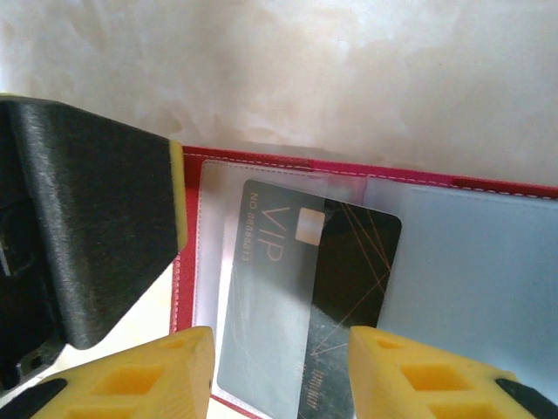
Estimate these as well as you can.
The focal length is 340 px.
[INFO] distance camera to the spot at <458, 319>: 10.5 cm
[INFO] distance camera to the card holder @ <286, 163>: 12.2 cm
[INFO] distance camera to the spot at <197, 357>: 7.8 cm
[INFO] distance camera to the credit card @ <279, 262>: 12.8 cm
